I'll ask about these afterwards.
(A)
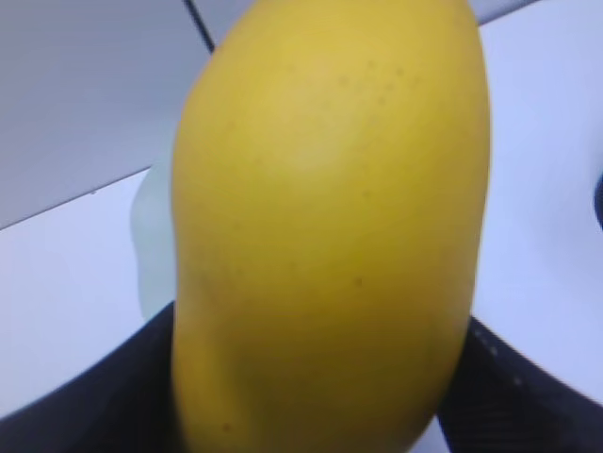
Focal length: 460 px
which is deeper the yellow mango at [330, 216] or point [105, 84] point [105, 84]
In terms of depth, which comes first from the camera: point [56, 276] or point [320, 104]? point [320, 104]
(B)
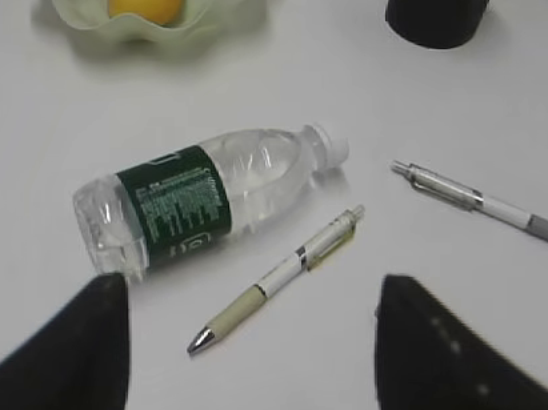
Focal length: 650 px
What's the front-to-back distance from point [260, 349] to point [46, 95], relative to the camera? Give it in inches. ~4.0 in
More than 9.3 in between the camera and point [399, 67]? yep
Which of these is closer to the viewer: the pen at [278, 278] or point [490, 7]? the pen at [278, 278]
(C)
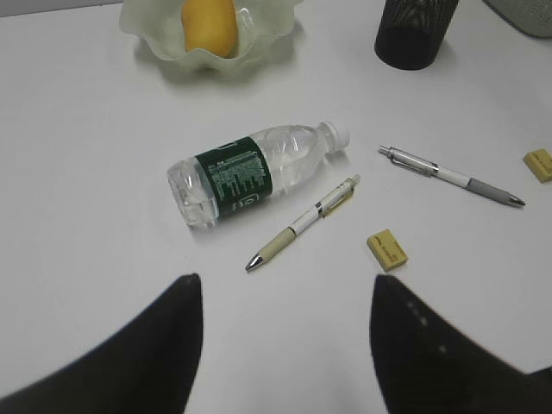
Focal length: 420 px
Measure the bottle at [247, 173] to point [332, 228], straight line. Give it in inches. ~3.8 in
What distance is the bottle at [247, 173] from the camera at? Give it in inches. ~14.4 in
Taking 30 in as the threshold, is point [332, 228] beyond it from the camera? nope
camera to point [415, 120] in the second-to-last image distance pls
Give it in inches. ~19.5 in
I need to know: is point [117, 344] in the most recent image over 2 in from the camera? yep
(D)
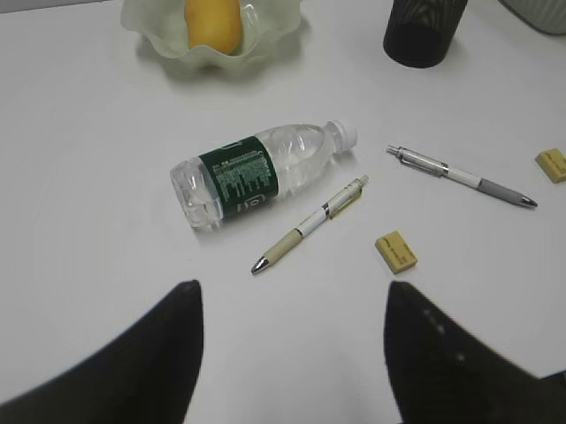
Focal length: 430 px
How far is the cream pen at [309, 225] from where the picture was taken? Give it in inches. ~15.3 in
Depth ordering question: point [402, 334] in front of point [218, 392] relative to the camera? yep
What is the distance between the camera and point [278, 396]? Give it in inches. ~12.4 in
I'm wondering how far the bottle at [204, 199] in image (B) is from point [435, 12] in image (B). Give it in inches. ~10.5 in
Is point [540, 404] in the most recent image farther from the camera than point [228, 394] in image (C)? nope
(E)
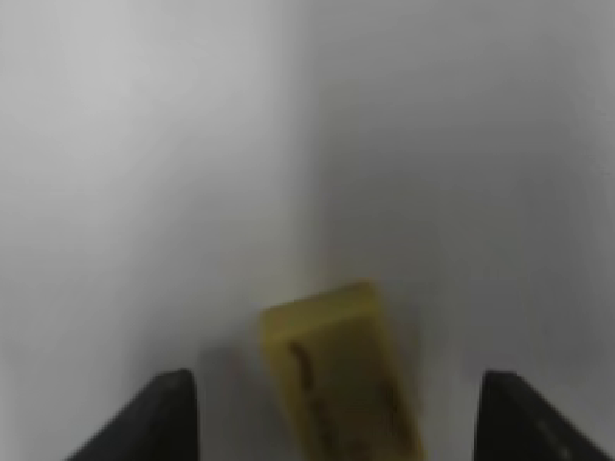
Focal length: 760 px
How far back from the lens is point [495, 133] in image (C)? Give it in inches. ~18.4 in
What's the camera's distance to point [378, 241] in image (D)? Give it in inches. ~15.0 in
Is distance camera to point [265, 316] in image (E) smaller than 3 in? nope
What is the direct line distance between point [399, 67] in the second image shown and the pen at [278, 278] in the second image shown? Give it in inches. ~8.9 in
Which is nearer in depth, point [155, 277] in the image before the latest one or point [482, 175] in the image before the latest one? point [155, 277] in the image before the latest one
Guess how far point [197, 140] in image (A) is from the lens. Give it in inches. ~2.8 in
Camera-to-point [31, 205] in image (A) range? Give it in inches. ~14.2 in
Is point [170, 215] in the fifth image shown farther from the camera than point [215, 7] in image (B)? nope
